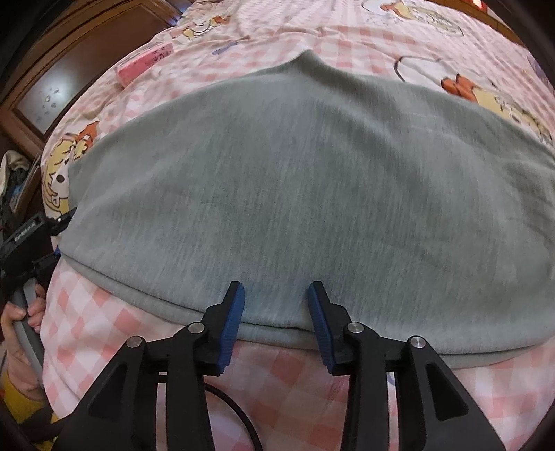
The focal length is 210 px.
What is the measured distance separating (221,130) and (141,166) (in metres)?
0.08

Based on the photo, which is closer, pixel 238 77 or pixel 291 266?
pixel 291 266

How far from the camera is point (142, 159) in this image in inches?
6.17

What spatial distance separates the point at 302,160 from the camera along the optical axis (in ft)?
0.39

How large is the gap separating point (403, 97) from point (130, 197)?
8.61 inches

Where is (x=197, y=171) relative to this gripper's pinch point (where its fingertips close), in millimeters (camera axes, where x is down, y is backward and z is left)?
(-79, -7, 57)

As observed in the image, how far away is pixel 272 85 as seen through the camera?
133mm

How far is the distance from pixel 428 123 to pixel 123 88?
544mm

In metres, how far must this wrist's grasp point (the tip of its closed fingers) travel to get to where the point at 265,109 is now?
0.12

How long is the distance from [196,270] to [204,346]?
56mm

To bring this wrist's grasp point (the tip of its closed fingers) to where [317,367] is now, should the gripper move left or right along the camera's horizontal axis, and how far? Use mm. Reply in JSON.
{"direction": "right", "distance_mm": 19}

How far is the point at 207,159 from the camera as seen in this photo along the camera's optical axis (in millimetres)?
137

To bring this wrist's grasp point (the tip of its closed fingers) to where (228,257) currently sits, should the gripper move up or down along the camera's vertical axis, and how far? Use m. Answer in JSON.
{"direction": "up", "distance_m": 0.023}

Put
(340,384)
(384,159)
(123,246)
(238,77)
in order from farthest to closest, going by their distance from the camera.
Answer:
(238,77) → (123,246) → (384,159) → (340,384)

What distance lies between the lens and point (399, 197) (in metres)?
0.10

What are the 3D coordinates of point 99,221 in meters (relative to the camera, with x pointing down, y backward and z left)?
(-0.011, -0.143, 0.161)

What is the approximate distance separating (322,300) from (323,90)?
0.13m

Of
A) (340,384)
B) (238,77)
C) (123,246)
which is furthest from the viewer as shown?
(238,77)

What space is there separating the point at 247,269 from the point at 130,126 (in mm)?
206

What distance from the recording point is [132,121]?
16.9 cm

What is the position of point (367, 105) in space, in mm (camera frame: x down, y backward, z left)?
(-85, -115, -60)

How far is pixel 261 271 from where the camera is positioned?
11.1 cm

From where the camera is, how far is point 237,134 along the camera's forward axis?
0.14 metres

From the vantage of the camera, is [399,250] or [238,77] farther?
[238,77]

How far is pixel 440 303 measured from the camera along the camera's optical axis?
8.3 cm

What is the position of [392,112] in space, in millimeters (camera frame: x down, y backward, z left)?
(-80, -110, -75)

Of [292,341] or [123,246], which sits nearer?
[292,341]
